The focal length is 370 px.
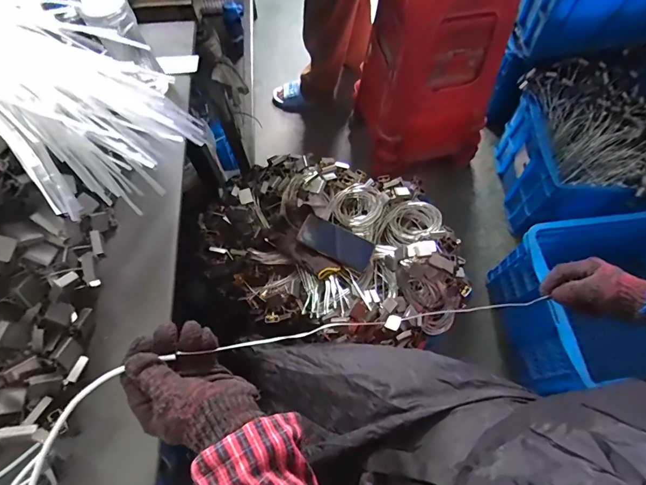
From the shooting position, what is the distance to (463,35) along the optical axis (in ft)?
3.263

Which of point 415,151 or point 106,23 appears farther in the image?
point 415,151

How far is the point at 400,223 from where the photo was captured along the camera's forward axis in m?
0.890

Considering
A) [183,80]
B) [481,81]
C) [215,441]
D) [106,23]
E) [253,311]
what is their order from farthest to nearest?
[481,81], [253,311], [183,80], [106,23], [215,441]

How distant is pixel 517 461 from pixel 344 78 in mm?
1694

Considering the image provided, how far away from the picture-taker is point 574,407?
269 millimetres

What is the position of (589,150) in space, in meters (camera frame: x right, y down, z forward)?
(0.955, -0.329, 1.293)

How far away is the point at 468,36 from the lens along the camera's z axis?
994 millimetres

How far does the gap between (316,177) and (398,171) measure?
26.56 inches

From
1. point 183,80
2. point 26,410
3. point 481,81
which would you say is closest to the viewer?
point 26,410

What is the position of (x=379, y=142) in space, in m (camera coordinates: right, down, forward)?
(0.206, -0.360, 1.330)

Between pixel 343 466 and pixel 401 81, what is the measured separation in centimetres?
104.0

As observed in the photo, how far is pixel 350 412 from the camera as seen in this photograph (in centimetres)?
50.5

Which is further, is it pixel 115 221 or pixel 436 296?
pixel 436 296

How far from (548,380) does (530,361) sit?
0.207 ft

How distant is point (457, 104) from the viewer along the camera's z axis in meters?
1.216

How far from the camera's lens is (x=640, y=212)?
1.120 meters

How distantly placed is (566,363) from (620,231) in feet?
1.834

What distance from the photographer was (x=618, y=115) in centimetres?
125.0

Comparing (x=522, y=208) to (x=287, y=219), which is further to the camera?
(x=522, y=208)

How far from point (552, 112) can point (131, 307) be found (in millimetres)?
1332

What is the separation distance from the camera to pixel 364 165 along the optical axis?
58.24 inches

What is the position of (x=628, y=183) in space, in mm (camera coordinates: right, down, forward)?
(983, -189, 1158)
